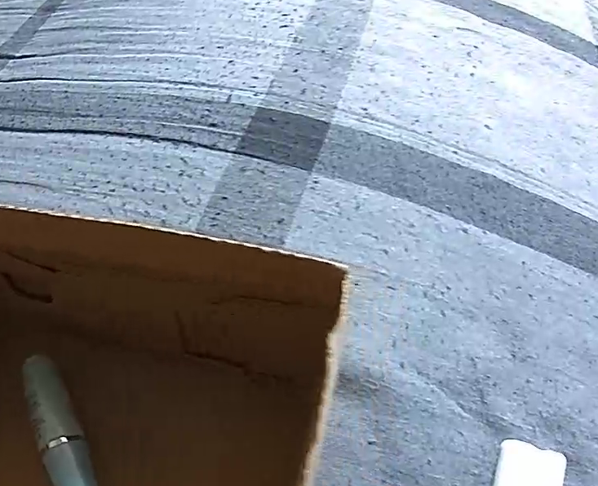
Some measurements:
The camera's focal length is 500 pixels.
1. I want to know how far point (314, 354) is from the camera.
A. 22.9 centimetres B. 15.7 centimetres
A
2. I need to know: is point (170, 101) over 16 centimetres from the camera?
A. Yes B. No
A
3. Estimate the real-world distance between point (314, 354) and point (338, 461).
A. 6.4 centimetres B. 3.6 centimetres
A
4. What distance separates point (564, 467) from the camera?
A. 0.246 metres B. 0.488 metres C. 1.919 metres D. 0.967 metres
A
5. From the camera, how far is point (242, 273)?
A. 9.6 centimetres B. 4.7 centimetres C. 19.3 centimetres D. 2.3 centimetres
C
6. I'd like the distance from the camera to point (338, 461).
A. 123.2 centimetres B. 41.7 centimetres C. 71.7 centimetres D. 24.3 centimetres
D
